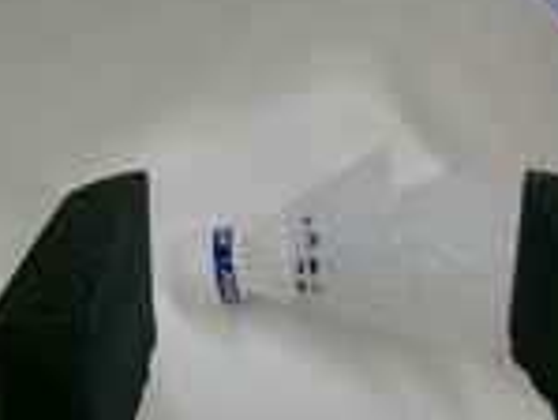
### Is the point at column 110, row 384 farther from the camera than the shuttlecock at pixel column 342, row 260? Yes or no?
No.

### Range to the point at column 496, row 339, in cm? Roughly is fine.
27 cm.

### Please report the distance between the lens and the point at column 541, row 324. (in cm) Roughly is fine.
9 cm.

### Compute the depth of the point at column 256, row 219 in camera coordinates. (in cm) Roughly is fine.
31 cm.

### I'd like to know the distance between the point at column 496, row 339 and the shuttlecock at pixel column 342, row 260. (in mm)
56 mm.

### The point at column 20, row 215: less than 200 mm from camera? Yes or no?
No.

